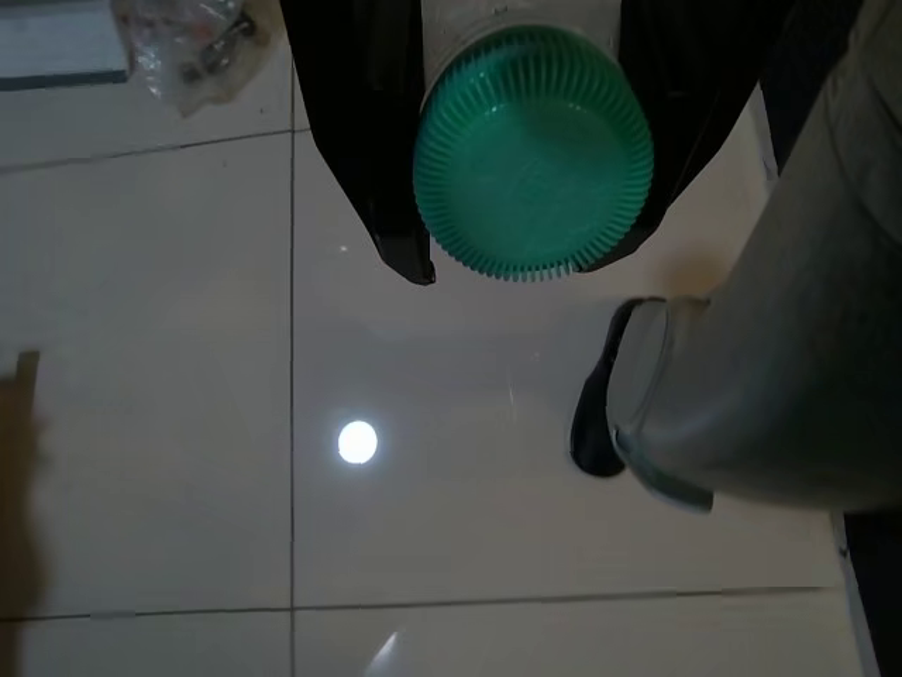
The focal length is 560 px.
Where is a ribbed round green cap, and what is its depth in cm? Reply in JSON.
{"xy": [533, 158], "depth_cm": 6.8}
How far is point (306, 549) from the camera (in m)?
0.55
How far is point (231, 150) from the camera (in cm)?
62.0
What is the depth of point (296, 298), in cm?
59.4
